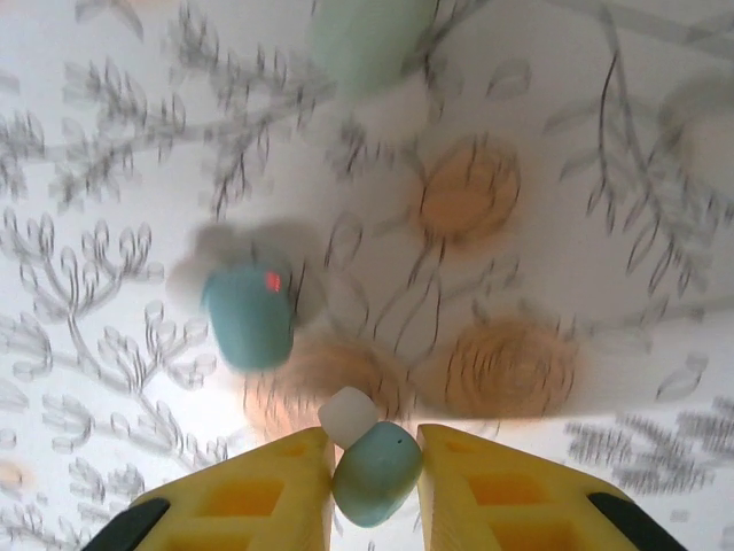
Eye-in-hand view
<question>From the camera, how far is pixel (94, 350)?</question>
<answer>104 mm</answer>
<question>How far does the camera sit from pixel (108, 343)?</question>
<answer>103 mm</answer>
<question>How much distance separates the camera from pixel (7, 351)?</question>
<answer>107 mm</answer>
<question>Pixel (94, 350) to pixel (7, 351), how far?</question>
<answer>23 mm</answer>
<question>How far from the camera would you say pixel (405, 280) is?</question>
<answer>89 mm</answer>
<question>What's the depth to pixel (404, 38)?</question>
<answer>63 mm</answer>
